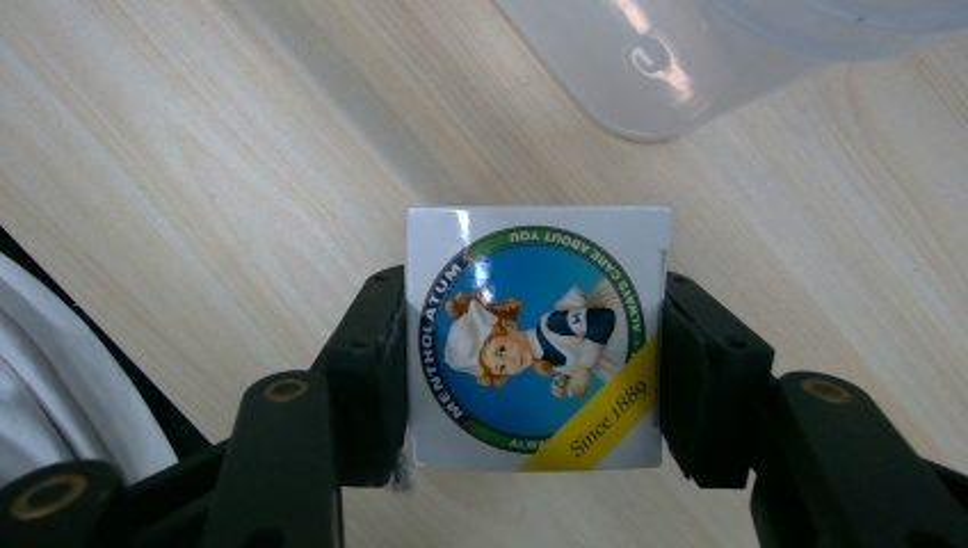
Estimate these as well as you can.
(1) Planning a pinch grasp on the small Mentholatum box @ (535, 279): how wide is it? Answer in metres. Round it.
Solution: around 0.04m
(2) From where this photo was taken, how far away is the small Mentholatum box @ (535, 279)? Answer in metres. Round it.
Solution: around 0.09m
